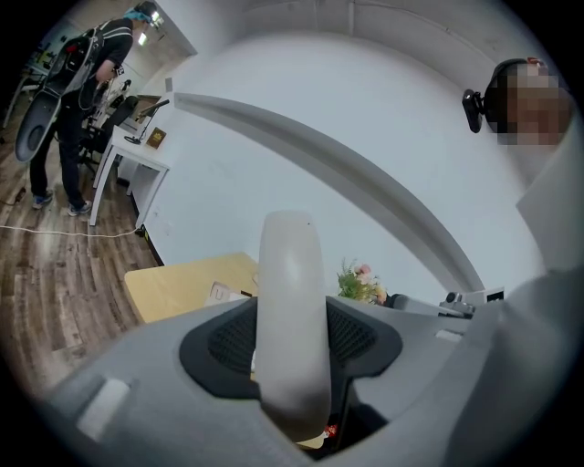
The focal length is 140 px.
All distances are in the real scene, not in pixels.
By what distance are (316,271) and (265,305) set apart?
4.1cm

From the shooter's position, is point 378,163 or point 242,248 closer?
point 378,163

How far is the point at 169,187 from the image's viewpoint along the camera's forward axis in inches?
38.90

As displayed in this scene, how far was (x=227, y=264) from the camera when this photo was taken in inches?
22.88

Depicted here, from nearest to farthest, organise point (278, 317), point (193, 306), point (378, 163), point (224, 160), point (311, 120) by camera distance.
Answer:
point (278, 317)
point (193, 306)
point (378, 163)
point (311, 120)
point (224, 160)

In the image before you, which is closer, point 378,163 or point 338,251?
point 378,163

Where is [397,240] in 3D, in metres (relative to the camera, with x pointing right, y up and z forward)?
(0.582, -0.047, 0.661)

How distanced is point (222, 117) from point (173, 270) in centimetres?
131.9

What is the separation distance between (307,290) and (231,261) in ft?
2.06

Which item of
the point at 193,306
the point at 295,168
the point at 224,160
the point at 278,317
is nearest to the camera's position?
the point at 278,317

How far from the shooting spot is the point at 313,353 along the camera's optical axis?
0.230ft

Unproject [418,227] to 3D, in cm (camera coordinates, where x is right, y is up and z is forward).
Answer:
(73.0, 2.6, 64.0)

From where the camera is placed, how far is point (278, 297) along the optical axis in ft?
0.27

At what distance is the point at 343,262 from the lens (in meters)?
0.70

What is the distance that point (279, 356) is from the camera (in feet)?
0.22

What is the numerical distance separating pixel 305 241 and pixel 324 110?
0.85 metres

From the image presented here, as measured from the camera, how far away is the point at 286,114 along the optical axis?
2.076 feet

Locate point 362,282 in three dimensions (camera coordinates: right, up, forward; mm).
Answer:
(224, -162, 401)

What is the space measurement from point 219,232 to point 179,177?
724 mm

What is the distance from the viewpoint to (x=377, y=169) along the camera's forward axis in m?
0.55

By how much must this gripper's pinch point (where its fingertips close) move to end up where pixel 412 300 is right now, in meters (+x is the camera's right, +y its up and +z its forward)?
(0.149, -0.037, 0.026)

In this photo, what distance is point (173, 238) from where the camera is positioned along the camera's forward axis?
93.2cm

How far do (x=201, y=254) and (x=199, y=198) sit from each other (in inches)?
16.51

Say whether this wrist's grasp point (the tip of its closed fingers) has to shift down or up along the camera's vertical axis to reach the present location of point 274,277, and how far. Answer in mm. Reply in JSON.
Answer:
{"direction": "up", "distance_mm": 22}

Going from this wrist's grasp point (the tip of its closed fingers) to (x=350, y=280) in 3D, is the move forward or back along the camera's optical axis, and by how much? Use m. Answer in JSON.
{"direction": "forward", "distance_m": 0.314}

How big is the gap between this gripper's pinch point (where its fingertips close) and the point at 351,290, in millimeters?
380
